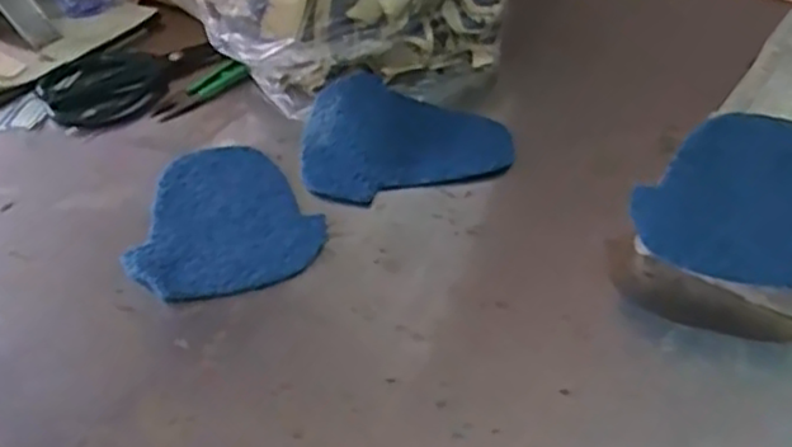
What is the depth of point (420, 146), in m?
0.58
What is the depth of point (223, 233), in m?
0.55
